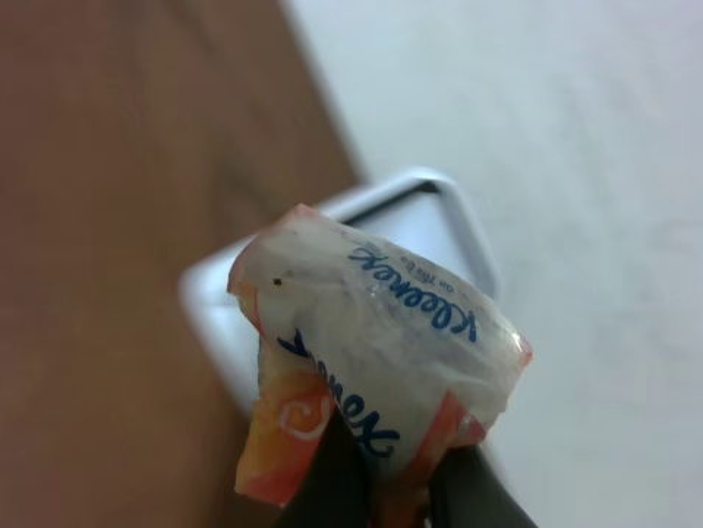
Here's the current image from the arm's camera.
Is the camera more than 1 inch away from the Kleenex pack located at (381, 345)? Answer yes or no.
yes

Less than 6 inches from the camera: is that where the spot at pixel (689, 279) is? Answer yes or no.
no

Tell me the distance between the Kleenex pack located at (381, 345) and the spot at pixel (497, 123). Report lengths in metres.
Roughly 0.223 metres.

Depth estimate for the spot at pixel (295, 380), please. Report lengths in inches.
Close to 3.4 inches.

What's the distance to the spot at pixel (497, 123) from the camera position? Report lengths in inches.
I'd estimate 10.2 inches.

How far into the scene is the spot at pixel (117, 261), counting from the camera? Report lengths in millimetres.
The spot at pixel (117, 261) sits about 210 millimetres away.

